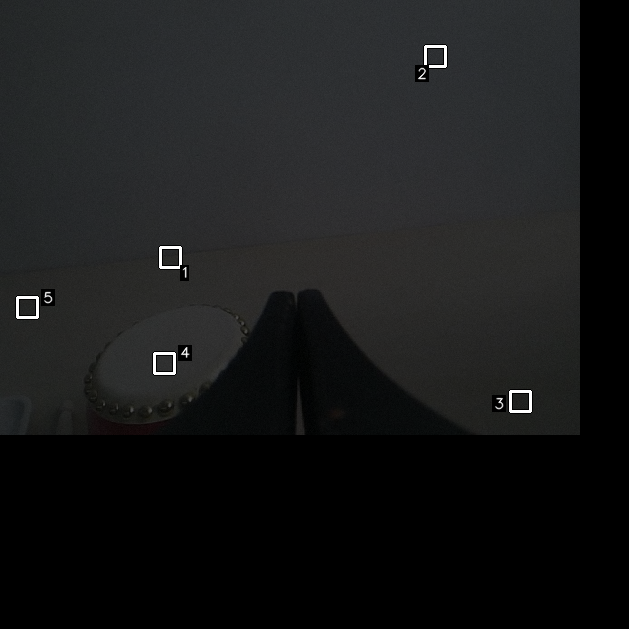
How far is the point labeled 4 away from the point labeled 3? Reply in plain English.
Approximately 11.3 in.
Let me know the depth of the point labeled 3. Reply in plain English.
14.6 in.
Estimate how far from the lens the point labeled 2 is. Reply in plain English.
Roughly 23.2 in from the viewpoint.
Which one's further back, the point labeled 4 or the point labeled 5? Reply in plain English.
The point labeled 5 is further away.
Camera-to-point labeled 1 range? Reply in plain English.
It's 28.0 in away.
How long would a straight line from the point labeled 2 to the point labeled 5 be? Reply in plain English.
It's about 25.5 in.
